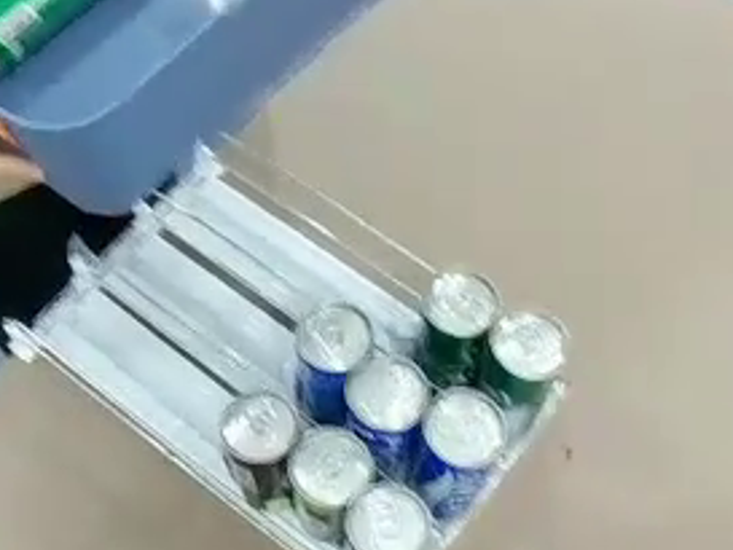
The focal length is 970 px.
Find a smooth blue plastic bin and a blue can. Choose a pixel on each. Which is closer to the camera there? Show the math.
Smooth blue plastic bin: at (216, 25), depth: about 48.0 cm
Blue can: at (460, 427), depth: about 59.5 cm
Depths: 48.0 < 59.5
Closer to the camera: smooth blue plastic bin
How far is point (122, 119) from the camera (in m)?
0.468
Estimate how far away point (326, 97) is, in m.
0.870
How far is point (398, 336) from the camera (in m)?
0.770
